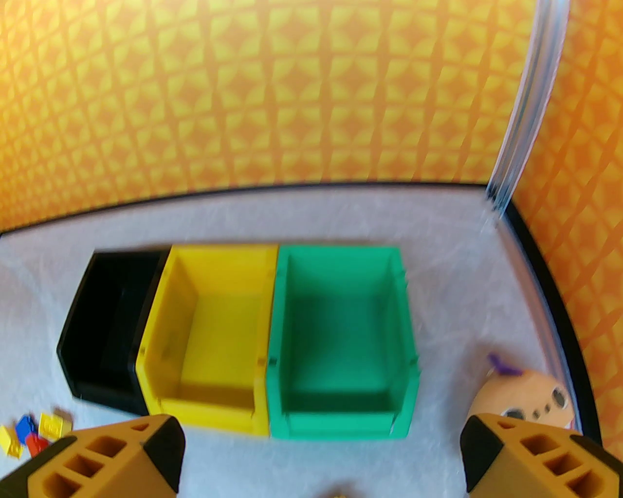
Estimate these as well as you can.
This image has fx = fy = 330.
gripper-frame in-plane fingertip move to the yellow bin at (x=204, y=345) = left 12.4 cm, down 14.8 cm
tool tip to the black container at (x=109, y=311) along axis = 23.3 cm
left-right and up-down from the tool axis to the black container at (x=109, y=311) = left 26.7 cm, down 12.8 cm
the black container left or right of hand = left
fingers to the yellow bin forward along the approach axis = 20.8 cm
